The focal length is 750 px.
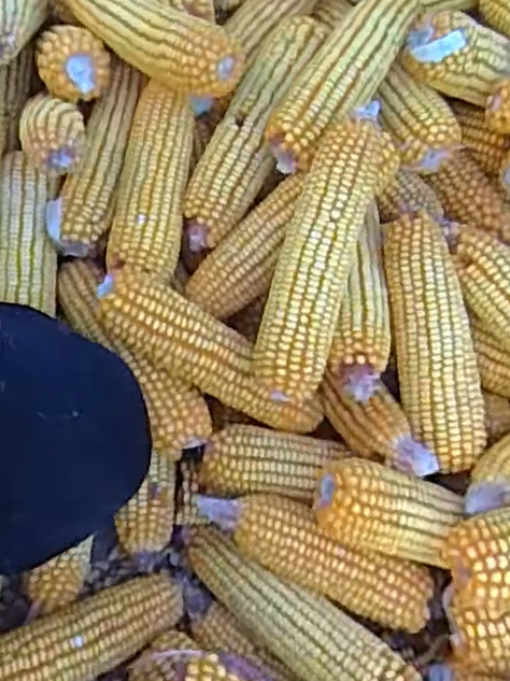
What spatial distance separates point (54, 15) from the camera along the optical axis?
669 mm

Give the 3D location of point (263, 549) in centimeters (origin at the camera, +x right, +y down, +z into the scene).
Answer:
(0.5, 14.2, 53.2)

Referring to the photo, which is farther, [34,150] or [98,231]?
[98,231]

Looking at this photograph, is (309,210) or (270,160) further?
(270,160)

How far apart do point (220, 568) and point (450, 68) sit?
1.363ft

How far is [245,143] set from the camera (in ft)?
1.849

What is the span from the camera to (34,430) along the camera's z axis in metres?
0.431

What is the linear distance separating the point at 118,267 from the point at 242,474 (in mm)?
177

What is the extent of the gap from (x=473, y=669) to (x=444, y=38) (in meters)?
0.443

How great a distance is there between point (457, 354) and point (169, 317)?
0.676 feet

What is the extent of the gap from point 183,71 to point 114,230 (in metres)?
0.130

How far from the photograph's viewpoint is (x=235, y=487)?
0.555m

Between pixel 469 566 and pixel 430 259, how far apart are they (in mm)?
205

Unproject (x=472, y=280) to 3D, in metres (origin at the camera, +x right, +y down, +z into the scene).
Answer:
(0.161, -0.045, 0.562)

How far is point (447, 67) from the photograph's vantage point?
572mm

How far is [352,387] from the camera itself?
1.731 ft

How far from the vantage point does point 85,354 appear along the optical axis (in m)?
0.485

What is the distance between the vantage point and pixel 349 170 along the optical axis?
0.503 meters

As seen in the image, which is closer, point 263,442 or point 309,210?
point 309,210

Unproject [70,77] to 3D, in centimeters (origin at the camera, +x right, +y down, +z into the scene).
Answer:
(-14.7, -20.9, 57.8)

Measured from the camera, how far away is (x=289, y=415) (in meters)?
0.568
